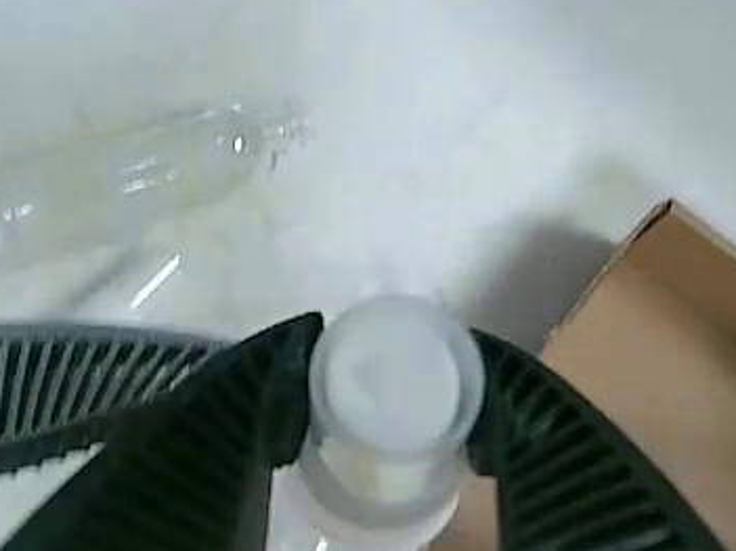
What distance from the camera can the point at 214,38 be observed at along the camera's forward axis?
0.37 meters

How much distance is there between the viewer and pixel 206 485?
102 mm

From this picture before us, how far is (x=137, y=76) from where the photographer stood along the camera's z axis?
36.0cm

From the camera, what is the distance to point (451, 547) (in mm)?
321

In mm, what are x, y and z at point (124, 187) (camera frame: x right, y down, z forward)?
(-88, -32, 350)

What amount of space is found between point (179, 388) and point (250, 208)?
0.780 ft

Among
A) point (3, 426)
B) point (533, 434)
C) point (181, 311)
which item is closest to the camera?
point (533, 434)

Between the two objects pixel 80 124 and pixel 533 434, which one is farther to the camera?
pixel 80 124

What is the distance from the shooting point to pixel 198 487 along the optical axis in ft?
0.33

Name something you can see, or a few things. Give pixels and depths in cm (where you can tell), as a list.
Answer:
- uncapped clear bottle (118, 183)
- cardboard box (724, 399): 33.8 cm

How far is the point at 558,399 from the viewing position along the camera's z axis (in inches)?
4.52

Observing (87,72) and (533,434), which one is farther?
(87,72)

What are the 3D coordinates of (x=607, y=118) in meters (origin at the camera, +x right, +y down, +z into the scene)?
(0.094, -0.062, 0.365)

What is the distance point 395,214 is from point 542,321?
67mm

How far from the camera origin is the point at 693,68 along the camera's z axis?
0.37 metres

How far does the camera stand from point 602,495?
97 mm

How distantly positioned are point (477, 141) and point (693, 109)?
0.293 ft

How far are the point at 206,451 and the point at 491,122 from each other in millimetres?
275
